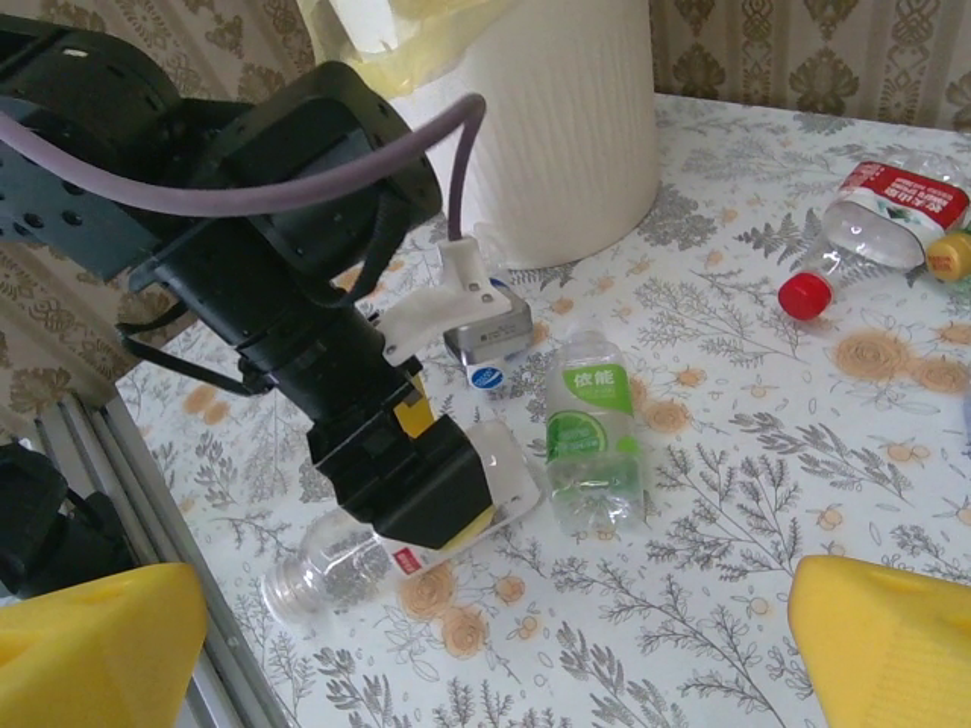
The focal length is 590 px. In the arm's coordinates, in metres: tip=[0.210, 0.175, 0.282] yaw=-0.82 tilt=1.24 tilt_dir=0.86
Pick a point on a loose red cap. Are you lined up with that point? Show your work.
Loose red cap: pixel (803, 293)
Going straight down, the gripper lands: below the image
Offset right in the image ≈ 0.158 m
Offset up in the image ≈ 0.279 m
Image right, in the arm's axes = (cos(yaw), sin(yaw)) = (cos(-0.82), sin(-0.82)) = (0.682, -0.731)
Image up, in the arm's axes = (-sin(yaw), cos(yaw)) = (0.731, 0.682)
Move = offset right × image right + offset up × image up = 0.158 × (0.682, -0.731) + 0.279 × (0.731, 0.682) = (0.312, 0.075) m
New position = tip + move = (0.210, 0.175) + (0.312, 0.075) = (0.522, 0.250) m
Length of the move = √(0.312² + 0.075²) = 0.321 m
Lined up (within 0.02 m)? 0.321 ≥ 0.02, so no
